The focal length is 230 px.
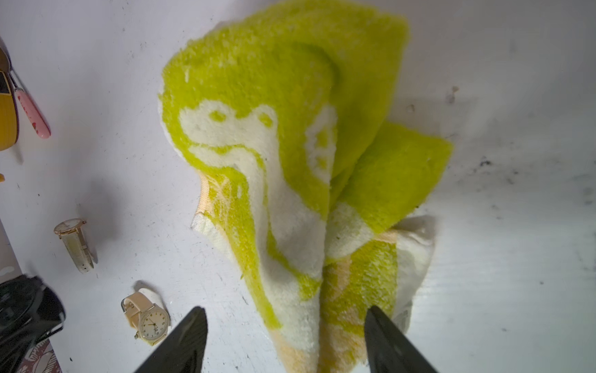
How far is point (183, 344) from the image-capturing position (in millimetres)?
72

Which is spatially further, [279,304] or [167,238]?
[167,238]

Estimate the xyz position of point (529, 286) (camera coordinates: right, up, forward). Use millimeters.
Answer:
(112, -45, 118)

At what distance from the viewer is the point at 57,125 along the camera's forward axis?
0.30 metres

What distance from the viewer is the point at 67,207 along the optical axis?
13.37 inches

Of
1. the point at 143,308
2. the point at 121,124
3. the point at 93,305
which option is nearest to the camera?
the point at 121,124

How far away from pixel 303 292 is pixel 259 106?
0.234 ft

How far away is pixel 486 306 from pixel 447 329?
0.03 m

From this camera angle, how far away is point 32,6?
0.27 metres

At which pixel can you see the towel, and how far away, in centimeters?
[280, 144], 8.6 centimeters

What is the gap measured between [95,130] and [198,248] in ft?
0.62

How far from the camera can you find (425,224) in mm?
132

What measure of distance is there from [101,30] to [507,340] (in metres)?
0.39

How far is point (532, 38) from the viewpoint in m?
0.10

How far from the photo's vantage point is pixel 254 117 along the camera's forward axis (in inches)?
3.47

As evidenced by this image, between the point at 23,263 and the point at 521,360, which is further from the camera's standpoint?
the point at 23,263

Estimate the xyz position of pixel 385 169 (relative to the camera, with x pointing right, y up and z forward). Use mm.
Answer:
(42, 7, 113)

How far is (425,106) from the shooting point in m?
0.12
